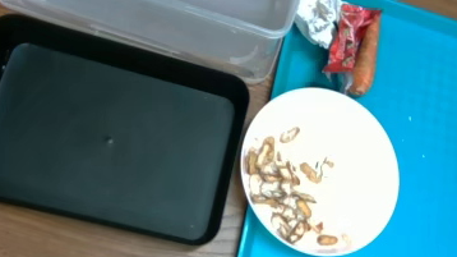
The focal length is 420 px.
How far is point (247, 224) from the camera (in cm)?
43.9
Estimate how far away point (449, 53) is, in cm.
55.0
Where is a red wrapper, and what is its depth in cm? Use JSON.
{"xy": [358, 17], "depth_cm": 51.0}
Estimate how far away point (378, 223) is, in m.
0.46
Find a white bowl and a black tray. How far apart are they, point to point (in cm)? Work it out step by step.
White bowl: at (344, 136), depth ≈ 47.6 cm
Black tray: at (93, 128), depth ≈ 44.1 cm
Difference across the image ≈ 27.4 cm
Depth difference = 47.6 - 44.1 = 3.5 cm
Distance = √(difference across the image² + depth difference²) = √(27.4² + 3.5²) = 27.6 cm
